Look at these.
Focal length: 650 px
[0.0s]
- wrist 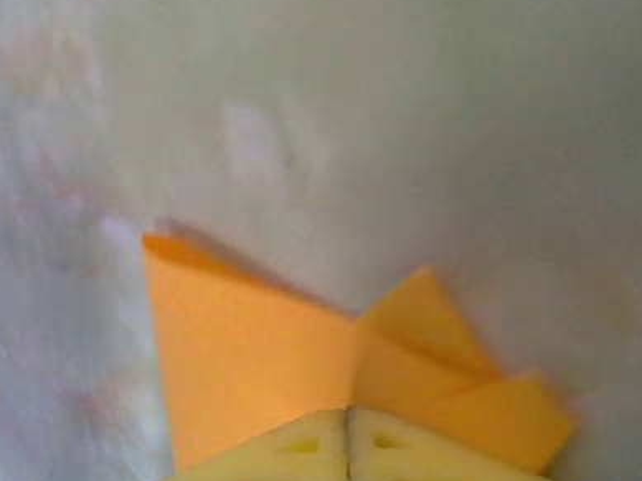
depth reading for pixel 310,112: 8.5 centimetres
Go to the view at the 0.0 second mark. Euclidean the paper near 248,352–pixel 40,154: 9.1 centimetres
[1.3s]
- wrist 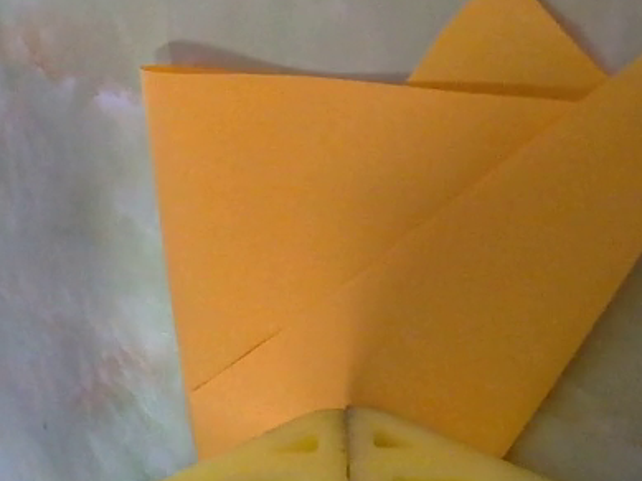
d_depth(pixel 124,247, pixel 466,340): 6.7 centimetres
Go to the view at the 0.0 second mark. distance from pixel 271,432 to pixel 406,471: 1.9 centimetres
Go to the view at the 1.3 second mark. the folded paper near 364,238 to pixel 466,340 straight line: 1.8 centimetres
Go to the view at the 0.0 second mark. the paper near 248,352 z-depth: 11.1 centimetres
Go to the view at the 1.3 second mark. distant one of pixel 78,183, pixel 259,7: pixel 78,183
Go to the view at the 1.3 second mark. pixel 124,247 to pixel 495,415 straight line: 9.3 centimetres
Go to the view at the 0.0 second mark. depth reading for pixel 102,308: 16.4 centimetres
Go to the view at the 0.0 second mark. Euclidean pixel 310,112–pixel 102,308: 10.1 centimetres
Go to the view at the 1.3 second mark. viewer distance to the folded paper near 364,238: 8.1 centimetres
